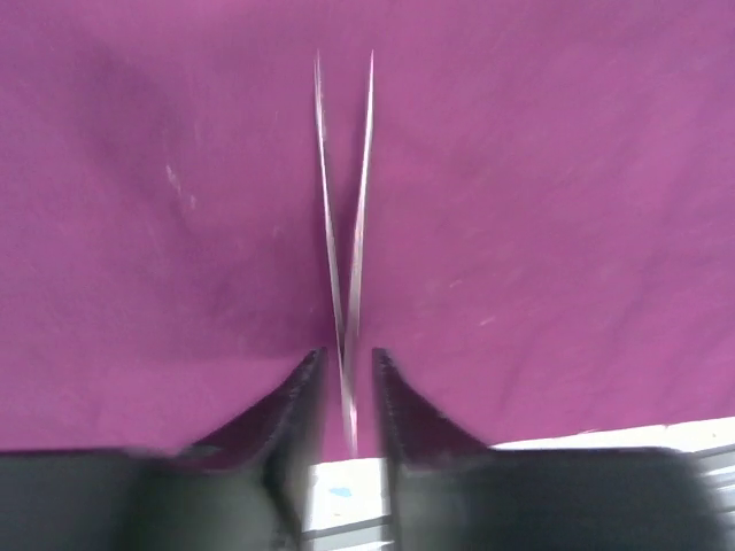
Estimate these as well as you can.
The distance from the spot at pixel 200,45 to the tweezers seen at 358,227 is 2.7 in.
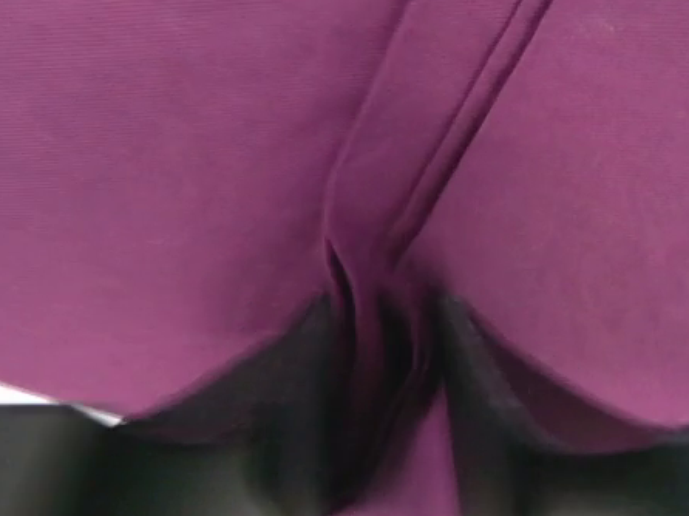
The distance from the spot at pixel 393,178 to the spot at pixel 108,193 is 2.7 in.
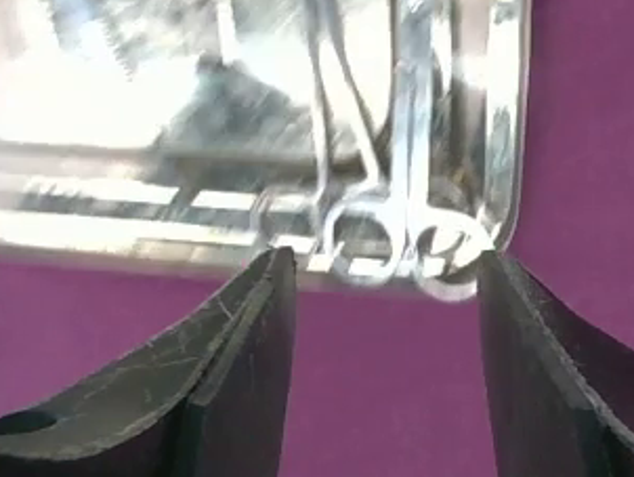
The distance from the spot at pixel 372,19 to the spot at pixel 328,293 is 3.8 in.
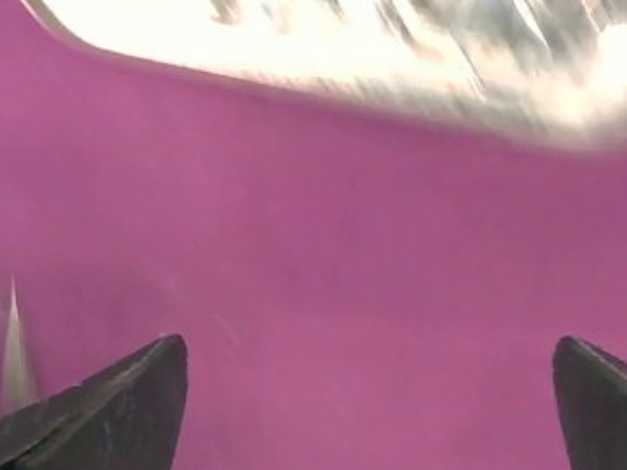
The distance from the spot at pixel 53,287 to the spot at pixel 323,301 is 5.3 in.
